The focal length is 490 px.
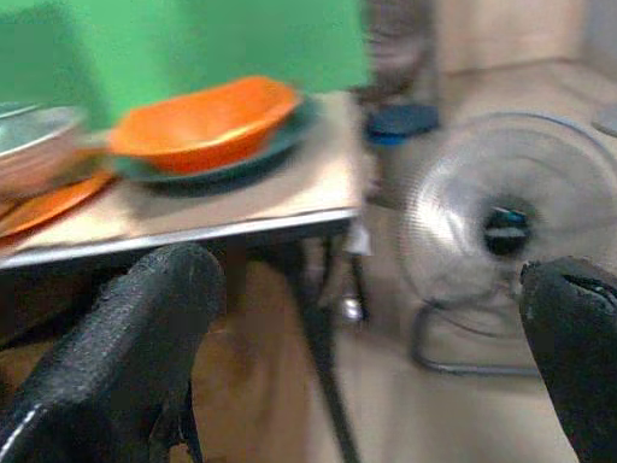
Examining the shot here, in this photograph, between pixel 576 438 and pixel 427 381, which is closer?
pixel 576 438

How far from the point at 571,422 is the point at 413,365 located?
3.120 feet

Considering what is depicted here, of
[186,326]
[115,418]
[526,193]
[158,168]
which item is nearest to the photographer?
[115,418]

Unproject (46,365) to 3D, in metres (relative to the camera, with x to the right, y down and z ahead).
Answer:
(-0.032, 0.017, 0.061)

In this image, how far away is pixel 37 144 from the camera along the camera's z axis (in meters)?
0.466

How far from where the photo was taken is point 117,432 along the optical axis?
0.205 feet

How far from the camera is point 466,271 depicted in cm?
91.1

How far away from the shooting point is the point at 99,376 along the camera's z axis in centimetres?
5.9

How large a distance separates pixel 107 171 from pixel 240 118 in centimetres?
14.6

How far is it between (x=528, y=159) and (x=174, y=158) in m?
0.709

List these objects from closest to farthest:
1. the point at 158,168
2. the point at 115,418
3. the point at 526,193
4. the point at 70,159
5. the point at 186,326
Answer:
the point at 115,418, the point at 186,326, the point at 158,168, the point at 70,159, the point at 526,193

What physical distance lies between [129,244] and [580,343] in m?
0.369

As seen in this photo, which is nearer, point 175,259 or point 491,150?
point 175,259

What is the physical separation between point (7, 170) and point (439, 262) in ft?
2.318

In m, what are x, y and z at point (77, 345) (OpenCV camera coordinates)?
(-0.029, 0.015, 0.063)

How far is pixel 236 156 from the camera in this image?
41.2cm

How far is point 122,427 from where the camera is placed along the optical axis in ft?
0.206

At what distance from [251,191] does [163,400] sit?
36.5cm

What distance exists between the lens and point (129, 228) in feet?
1.370

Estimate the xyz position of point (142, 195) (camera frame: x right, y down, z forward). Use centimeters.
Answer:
(-15.6, -3.3, 46.9)

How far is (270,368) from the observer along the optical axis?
0.663m

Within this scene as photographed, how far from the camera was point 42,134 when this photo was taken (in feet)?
1.642

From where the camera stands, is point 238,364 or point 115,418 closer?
point 115,418
